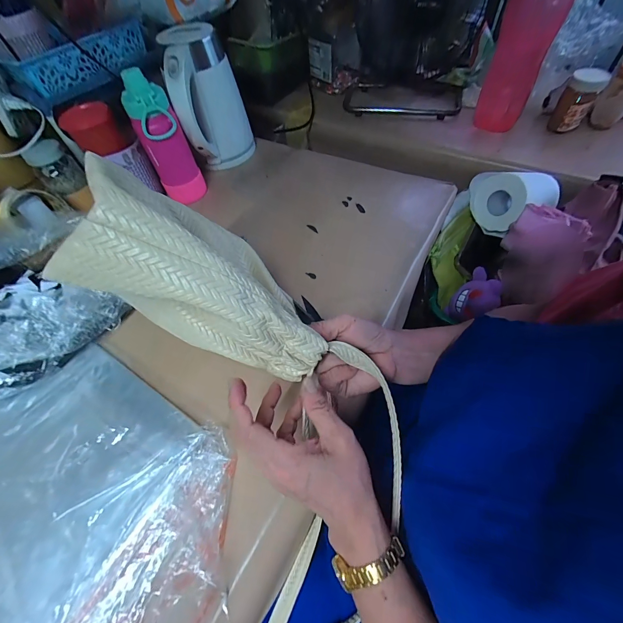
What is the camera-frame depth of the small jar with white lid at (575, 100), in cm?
65.9
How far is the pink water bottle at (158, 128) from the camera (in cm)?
54.4
